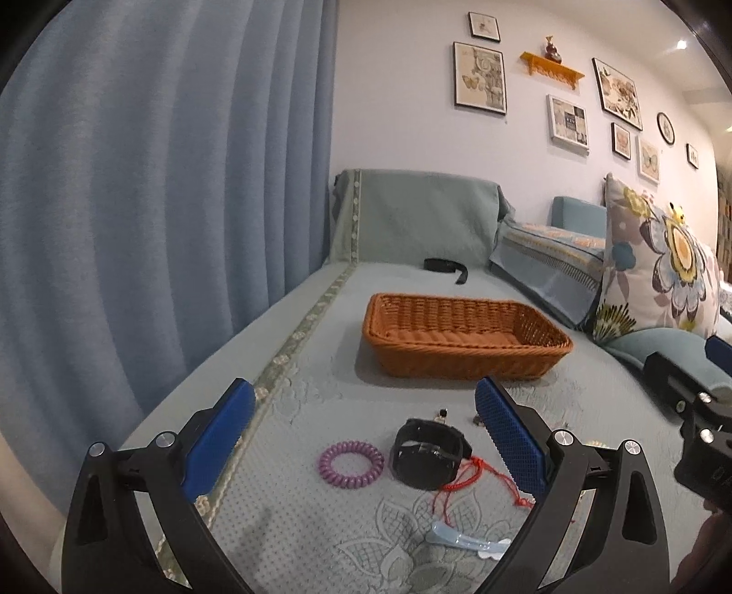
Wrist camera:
- Between the surface at (128,320) and the surface at (360,543), what's closest to the camera? Tell me briefly.
- The surface at (360,543), I think.
- From the camera's point of view, which is nearer: the surface at (293,82) or the surface at (133,291)? Tell me briefly.
- The surface at (133,291), by the look of it.
- Is the surface at (600,274) more distant from the camera than 100 centimeters? Reply YES or NO.
- NO
- Which is nearer to the camera, would you say: the surface at (323,426) or the surface at (347,192)? Tell me briefly.
- The surface at (323,426).
- Using depth, how far is the surface at (323,426) from the surface at (347,192) in cm? Answer in a sentence.
- I get 117.5 centimeters.
